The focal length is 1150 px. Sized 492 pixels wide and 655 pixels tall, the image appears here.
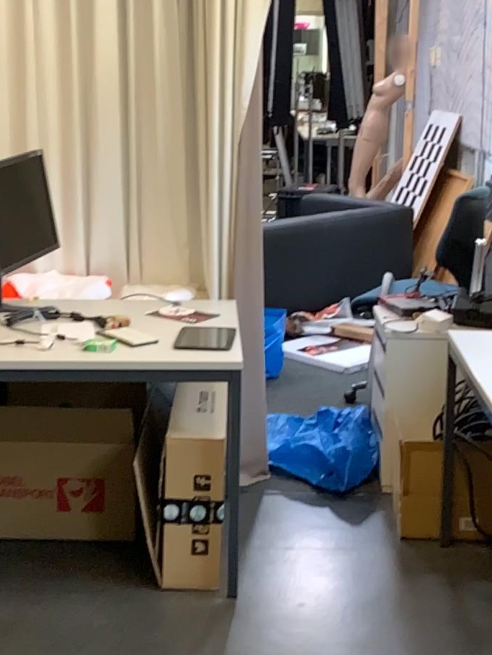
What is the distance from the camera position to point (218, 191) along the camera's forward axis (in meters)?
4.29

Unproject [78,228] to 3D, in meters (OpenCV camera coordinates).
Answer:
(-0.64, -0.38, 4.40)

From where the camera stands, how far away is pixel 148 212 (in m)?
4.39

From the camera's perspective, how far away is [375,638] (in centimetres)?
322

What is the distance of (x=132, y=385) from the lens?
3.51 meters

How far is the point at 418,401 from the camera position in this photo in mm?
4159

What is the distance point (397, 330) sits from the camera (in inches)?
167

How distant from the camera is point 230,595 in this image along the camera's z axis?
3.47 m

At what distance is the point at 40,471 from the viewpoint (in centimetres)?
381

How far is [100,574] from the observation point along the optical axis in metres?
3.59

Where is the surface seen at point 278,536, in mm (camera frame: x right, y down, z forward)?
(109, 694, 3879)
